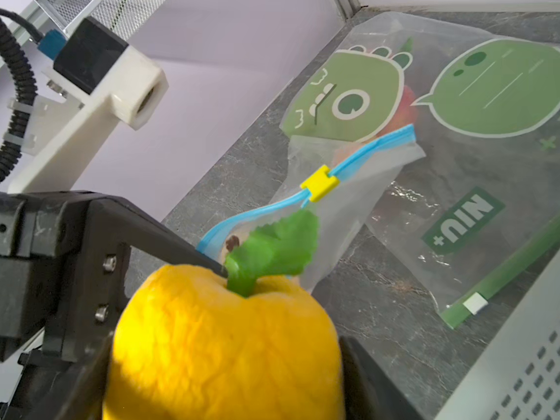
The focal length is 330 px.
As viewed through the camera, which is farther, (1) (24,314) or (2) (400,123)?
(2) (400,123)

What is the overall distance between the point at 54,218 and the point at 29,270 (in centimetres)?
2.0

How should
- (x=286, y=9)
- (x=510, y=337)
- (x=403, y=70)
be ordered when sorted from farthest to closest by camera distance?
1. (x=286, y=9)
2. (x=403, y=70)
3. (x=510, y=337)

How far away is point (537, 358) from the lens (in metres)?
0.21

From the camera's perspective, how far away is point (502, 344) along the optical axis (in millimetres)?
215

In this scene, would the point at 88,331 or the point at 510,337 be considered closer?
the point at 88,331

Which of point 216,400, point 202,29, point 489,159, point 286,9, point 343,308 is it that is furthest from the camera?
point 286,9

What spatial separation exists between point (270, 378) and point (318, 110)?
396 millimetres

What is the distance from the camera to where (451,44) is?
397mm

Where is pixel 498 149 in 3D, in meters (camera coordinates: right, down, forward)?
(0.193, -0.054, 0.336)

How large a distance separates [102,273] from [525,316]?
0.738ft

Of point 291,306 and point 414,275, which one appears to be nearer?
point 291,306

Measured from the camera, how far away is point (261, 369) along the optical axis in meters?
0.08

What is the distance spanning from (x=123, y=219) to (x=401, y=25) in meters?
0.44

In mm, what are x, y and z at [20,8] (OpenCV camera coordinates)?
(-392, -283, 412)

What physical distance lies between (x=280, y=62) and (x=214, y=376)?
69.8 cm

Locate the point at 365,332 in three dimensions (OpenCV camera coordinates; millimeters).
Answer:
(79, 109, 357)

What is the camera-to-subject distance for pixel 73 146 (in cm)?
13.1

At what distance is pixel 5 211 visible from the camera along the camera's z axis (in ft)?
0.37

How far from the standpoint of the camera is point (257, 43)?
2.136ft

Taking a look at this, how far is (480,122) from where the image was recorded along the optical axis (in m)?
0.35

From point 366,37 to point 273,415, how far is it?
476 mm

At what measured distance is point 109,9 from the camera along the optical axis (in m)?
0.35
